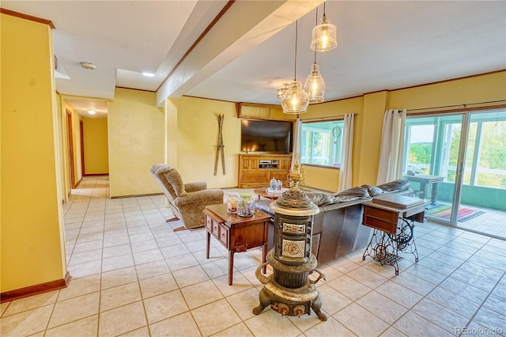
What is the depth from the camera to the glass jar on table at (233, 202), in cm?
236.3
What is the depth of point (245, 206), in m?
2.265
